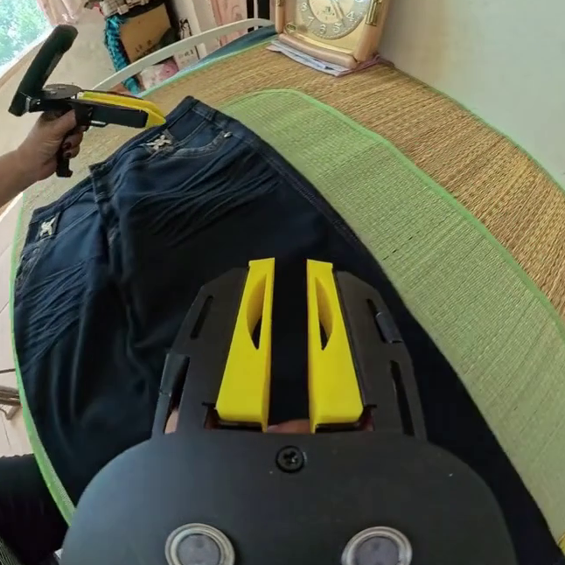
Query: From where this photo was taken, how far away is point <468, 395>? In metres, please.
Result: Looks like 0.251 m.
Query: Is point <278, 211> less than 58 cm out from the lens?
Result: Yes
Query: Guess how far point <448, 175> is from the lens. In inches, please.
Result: It's roughly 14.1 in from the lens.
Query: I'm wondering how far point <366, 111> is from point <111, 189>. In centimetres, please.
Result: Around 57.0 cm, point to point.
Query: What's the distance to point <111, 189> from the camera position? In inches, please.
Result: 16.6 in, roughly.
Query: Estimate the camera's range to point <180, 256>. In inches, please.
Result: 13.7 in.
